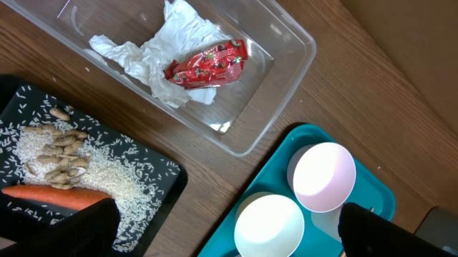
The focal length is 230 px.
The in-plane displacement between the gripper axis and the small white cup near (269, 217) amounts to 69mm to the right and 246mm down.
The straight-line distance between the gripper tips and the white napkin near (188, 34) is 294mm.
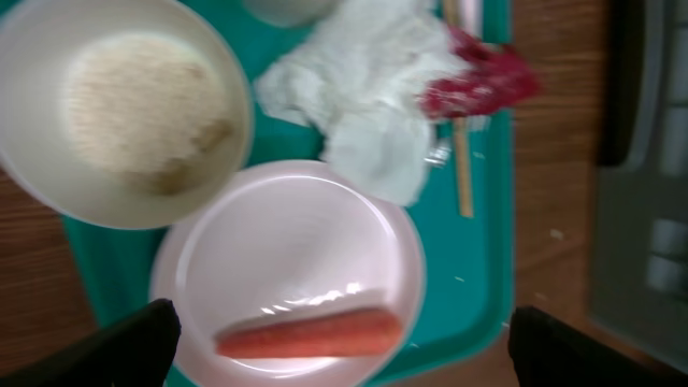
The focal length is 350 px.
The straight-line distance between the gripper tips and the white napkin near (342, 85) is 148mm.
